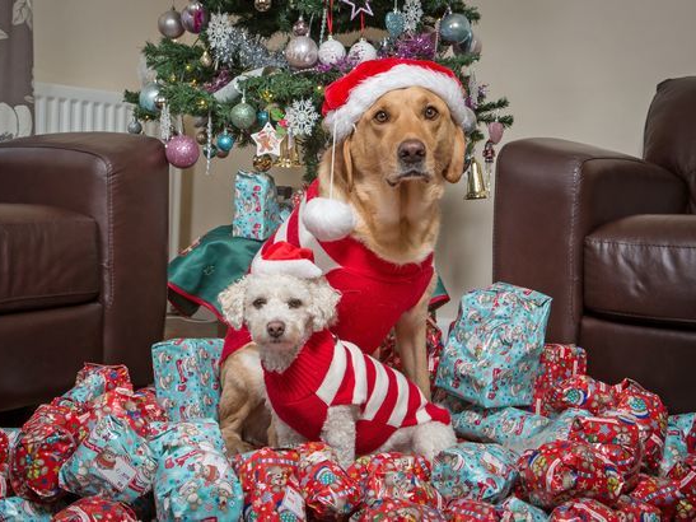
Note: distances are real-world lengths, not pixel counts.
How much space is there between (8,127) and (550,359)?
2.09 metres

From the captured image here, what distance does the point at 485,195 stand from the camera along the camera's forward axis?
263cm

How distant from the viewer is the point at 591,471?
4.11 ft

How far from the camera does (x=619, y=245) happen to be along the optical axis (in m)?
1.89

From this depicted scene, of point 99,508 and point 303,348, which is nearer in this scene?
point 99,508

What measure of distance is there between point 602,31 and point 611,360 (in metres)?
1.65

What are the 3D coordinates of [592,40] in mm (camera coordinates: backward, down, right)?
(-3054, -881, 975)

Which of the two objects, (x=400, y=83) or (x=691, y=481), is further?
(x=400, y=83)

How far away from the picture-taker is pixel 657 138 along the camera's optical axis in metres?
2.56

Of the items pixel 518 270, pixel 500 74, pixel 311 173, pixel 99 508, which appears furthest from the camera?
pixel 500 74

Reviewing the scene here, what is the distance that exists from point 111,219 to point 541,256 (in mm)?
1113

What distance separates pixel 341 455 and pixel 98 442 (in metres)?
0.46

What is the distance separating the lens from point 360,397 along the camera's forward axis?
57.3 inches

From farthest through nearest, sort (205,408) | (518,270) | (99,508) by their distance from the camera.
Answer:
1. (518,270)
2. (205,408)
3. (99,508)

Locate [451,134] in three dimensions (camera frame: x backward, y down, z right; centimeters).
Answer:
(-175, -29, 24)

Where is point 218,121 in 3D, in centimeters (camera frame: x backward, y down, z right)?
(-259, -48, -44)

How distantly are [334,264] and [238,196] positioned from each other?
105cm

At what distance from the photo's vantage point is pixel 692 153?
247cm

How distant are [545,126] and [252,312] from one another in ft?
6.85

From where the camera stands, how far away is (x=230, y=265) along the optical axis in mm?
2497

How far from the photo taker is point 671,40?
2908mm

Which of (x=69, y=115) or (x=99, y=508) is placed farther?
(x=69, y=115)

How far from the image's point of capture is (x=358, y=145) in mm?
1706
